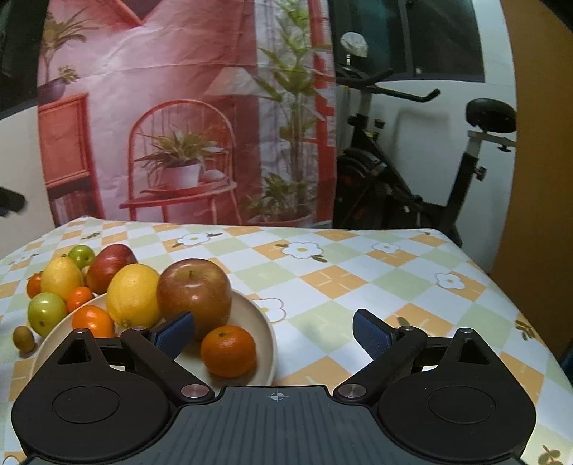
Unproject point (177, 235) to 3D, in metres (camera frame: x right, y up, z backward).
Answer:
(-0.164, 0.024, -0.439)

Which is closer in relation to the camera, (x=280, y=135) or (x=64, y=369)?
(x=64, y=369)

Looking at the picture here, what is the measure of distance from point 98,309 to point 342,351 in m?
0.21

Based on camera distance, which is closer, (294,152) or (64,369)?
(64,369)

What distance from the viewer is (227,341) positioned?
162 mm

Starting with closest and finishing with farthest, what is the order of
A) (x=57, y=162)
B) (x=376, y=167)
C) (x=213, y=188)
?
(x=57, y=162)
(x=213, y=188)
(x=376, y=167)

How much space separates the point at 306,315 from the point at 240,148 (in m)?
0.89

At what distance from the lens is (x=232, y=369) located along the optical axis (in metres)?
0.15

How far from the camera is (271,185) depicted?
43.70 inches

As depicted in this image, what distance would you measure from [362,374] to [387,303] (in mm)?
201

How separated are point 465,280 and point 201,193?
0.91 meters

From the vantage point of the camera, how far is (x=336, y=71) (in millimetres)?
1036

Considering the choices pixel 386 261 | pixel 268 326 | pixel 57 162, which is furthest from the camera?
pixel 57 162

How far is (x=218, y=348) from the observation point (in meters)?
0.16

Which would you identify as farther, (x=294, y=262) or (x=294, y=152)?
(x=294, y=152)

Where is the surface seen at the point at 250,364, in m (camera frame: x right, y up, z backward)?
(-0.015, -0.073, -0.159)

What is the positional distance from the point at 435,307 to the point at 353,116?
1.21 meters

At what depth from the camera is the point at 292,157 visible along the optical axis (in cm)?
110.6

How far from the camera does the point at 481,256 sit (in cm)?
97.4

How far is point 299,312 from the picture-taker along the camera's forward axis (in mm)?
241

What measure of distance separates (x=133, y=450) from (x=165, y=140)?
975 millimetres

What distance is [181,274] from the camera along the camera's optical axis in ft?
0.64

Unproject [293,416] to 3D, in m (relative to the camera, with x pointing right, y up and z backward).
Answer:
(0.004, -0.036, -0.050)
